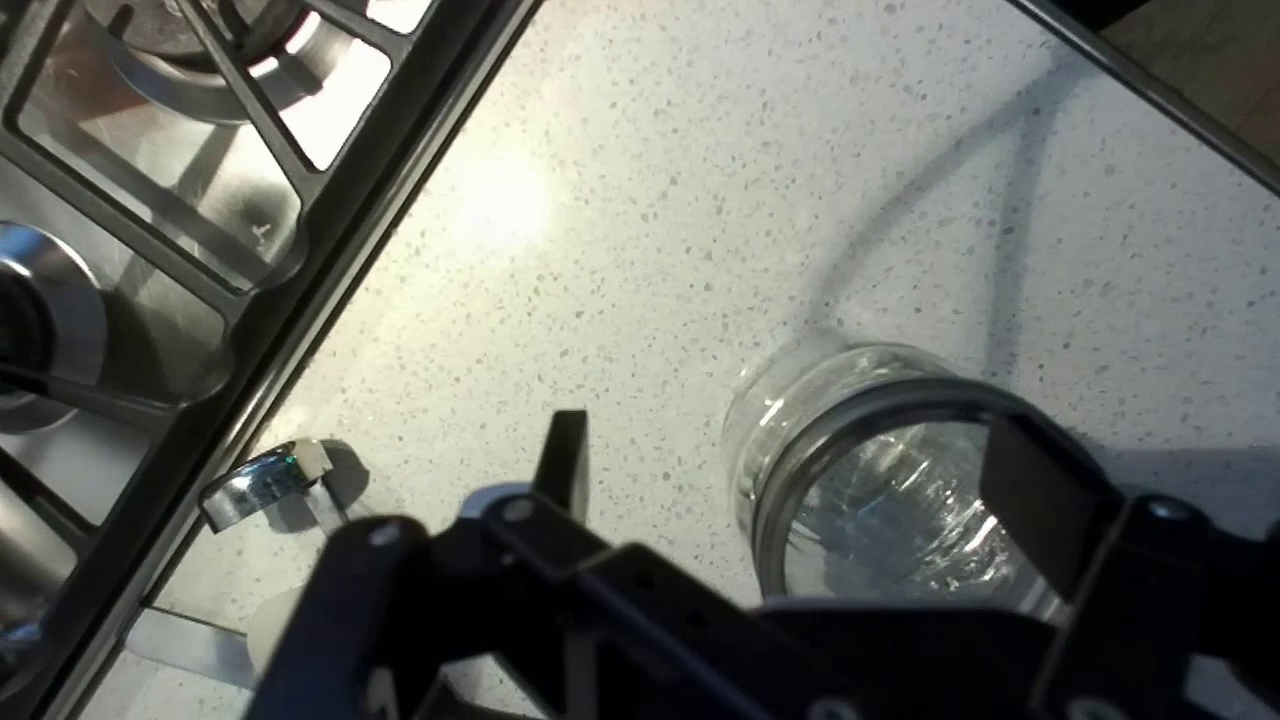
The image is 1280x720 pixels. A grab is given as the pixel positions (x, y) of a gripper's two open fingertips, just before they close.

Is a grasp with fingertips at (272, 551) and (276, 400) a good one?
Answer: Yes

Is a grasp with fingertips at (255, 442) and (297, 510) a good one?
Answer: Yes

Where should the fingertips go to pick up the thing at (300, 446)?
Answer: [[254, 435], [302, 514]]

